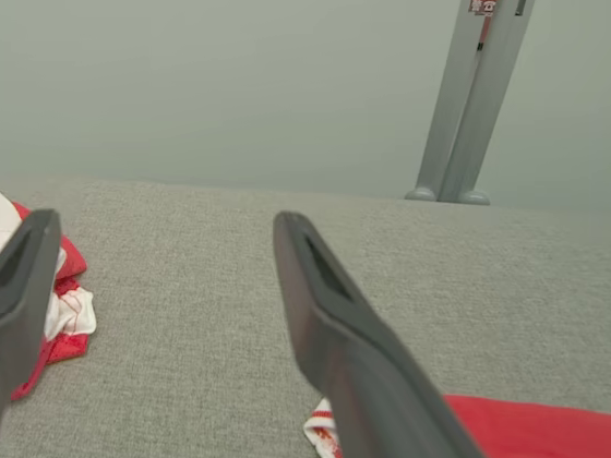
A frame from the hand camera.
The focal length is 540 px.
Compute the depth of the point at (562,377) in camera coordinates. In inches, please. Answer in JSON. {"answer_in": 11.6}
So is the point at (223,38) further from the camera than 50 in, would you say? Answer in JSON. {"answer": false}
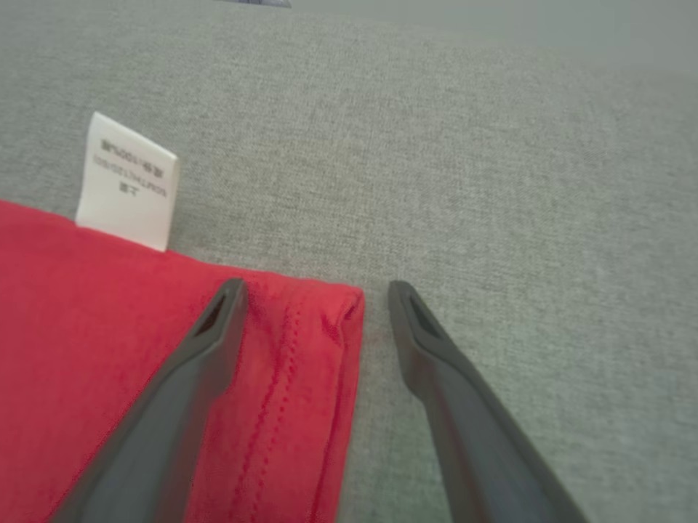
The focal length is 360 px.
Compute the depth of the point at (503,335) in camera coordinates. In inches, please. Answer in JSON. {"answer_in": 4.3}
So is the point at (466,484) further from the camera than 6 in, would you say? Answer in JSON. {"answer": false}
